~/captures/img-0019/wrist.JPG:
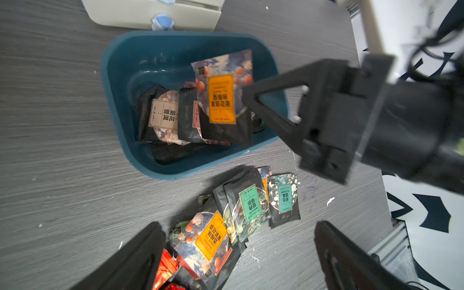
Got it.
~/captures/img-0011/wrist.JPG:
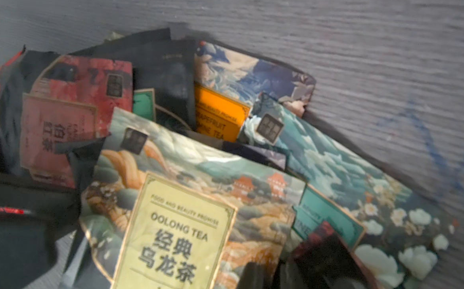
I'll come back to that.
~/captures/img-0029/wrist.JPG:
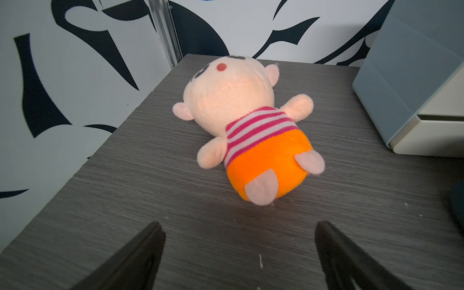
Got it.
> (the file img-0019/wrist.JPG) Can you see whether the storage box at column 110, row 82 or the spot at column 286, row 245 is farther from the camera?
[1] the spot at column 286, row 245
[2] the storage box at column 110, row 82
[1]
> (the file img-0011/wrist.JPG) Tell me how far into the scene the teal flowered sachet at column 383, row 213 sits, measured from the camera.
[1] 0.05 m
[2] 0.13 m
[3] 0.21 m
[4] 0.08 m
[4]
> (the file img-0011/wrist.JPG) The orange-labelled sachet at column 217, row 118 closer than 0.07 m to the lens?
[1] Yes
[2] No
[2]
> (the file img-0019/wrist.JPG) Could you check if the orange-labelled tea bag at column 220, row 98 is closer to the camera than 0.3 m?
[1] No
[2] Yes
[2]
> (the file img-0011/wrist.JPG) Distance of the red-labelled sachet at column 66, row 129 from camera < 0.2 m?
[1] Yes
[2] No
[1]
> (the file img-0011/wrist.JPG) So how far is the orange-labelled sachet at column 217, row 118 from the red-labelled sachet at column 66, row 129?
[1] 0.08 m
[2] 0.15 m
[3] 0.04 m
[1]
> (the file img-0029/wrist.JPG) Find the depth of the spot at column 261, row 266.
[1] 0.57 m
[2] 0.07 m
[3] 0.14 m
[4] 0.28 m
[3]
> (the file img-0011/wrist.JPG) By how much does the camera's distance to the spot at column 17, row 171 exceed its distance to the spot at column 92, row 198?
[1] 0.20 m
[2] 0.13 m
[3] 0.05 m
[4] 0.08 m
[3]
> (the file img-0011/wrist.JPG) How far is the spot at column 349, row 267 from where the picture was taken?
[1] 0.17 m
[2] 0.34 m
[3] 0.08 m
[3]
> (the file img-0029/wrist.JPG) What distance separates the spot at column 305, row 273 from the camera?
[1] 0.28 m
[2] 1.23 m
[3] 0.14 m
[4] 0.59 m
[3]
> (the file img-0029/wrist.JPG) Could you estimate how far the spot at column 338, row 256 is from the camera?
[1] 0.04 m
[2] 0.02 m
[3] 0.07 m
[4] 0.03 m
[3]
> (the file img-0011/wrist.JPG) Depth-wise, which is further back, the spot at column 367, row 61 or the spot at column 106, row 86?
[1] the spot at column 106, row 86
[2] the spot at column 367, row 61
[1]
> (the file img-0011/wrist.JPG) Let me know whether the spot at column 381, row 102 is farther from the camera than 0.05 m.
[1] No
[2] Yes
[2]
